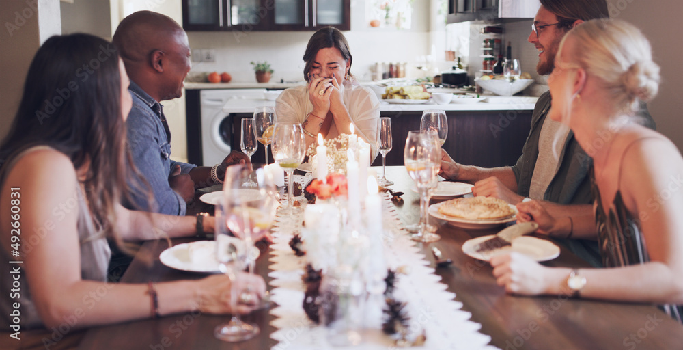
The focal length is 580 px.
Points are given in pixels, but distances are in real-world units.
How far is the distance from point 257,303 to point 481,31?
482cm

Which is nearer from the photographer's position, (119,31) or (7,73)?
(119,31)

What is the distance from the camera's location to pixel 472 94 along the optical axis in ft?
14.5

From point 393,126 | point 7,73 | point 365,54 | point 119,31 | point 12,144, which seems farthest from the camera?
point 365,54

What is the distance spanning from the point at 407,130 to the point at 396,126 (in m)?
0.09

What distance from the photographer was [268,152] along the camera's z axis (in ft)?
12.3

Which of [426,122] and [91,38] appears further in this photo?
[426,122]

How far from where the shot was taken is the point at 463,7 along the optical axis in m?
4.78

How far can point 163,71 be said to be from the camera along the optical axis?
198 cm

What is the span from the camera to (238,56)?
6848 mm

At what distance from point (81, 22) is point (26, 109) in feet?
15.7

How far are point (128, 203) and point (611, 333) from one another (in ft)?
4.11

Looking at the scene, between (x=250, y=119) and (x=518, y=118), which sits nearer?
(x=250, y=119)

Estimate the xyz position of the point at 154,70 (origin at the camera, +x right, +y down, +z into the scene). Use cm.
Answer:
(-63, -35, 196)

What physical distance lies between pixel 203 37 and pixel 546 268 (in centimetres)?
624

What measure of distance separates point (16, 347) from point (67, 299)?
0.27m

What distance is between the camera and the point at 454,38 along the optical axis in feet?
21.1

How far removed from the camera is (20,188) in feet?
3.44

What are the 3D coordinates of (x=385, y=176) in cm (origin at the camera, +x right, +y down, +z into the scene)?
(17, 1, 227)

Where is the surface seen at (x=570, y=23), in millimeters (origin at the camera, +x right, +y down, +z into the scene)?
(815, -538, 2070)

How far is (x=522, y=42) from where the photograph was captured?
15.0 ft

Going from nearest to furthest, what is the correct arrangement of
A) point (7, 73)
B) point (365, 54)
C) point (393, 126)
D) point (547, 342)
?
1. point (547, 342)
2. point (7, 73)
3. point (393, 126)
4. point (365, 54)

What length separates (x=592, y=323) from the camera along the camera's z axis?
37.9 inches
